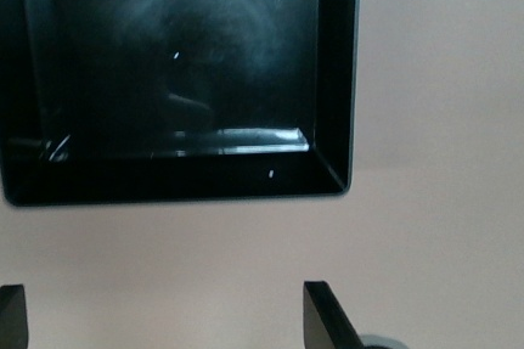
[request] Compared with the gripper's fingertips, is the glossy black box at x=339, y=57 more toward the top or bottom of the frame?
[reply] top
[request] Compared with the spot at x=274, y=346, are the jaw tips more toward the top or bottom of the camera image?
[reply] top
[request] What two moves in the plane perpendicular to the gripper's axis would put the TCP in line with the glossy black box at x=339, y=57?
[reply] 15 centimetres right; 9 centimetres up
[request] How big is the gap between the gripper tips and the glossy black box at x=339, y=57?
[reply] 33 centimetres
